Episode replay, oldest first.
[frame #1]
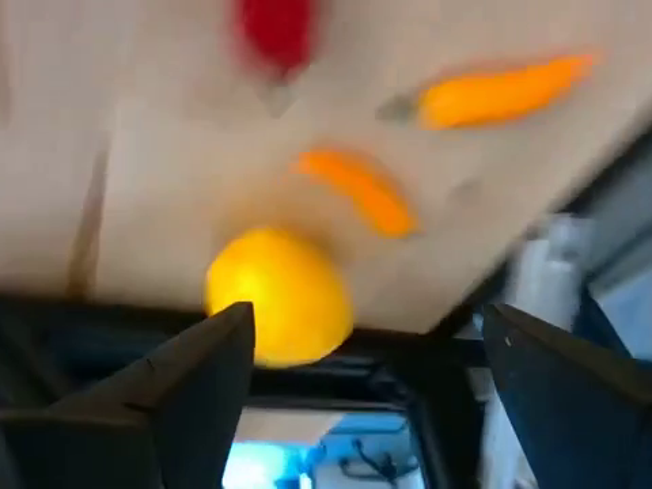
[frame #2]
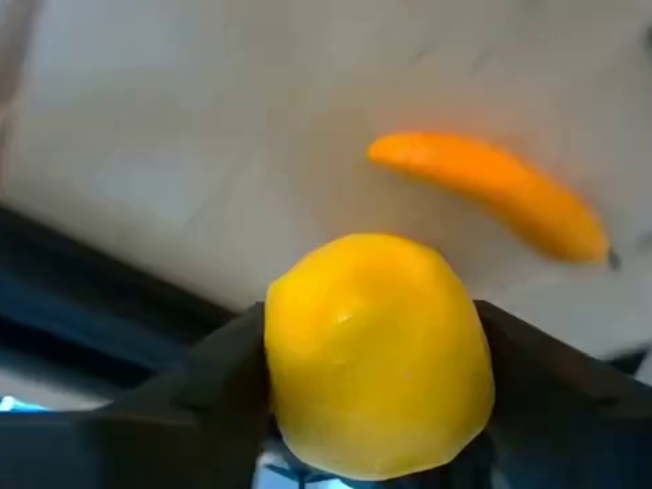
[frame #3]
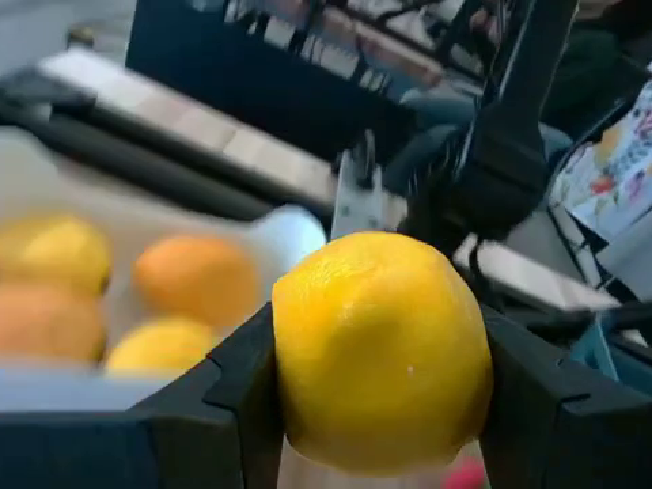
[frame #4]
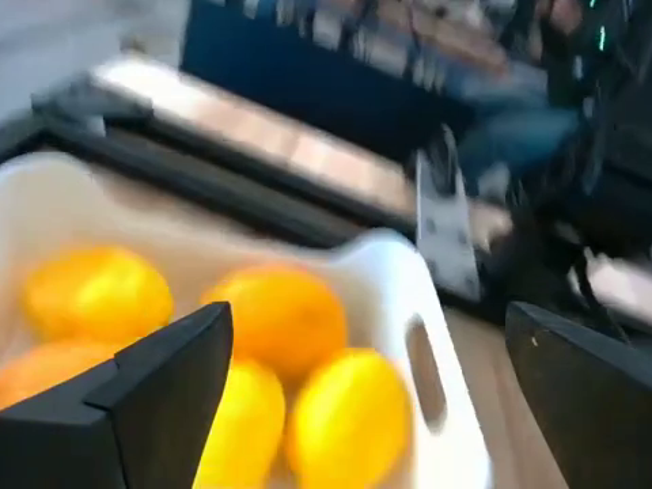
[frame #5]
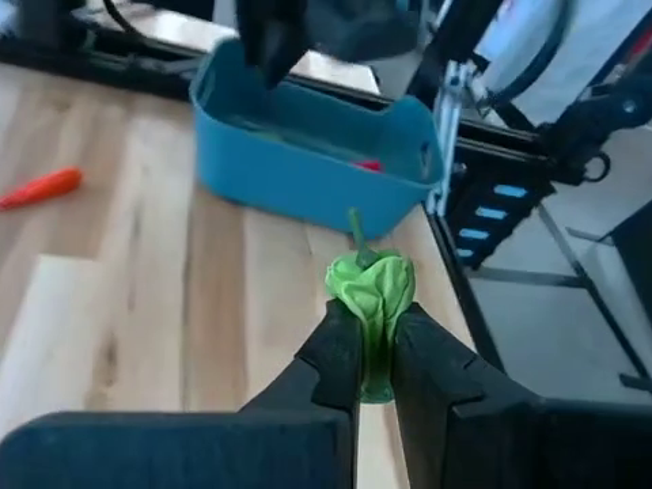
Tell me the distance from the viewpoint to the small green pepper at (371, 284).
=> About 101 mm.
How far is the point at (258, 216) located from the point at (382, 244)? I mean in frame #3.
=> About 309 mm.
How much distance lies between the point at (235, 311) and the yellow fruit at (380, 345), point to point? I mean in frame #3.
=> About 192 mm.
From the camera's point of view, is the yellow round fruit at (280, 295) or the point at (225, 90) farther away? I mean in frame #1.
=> The yellow round fruit at (280, 295).
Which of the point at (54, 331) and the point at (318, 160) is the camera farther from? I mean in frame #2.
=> The point at (54, 331).
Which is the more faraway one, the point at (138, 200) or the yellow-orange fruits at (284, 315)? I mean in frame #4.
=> The point at (138, 200).
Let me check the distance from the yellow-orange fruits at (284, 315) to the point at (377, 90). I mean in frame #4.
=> About 1156 mm.
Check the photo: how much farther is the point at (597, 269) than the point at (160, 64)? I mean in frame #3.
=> About 1534 mm.
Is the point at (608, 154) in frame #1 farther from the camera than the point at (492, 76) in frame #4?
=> No.
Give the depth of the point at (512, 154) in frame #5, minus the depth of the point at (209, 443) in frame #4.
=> 404 mm.
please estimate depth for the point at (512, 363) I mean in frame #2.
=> About 80 mm.
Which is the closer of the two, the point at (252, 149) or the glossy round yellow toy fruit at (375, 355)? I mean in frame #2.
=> The glossy round yellow toy fruit at (375, 355).
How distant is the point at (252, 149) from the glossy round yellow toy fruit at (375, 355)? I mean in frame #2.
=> About 59 mm.
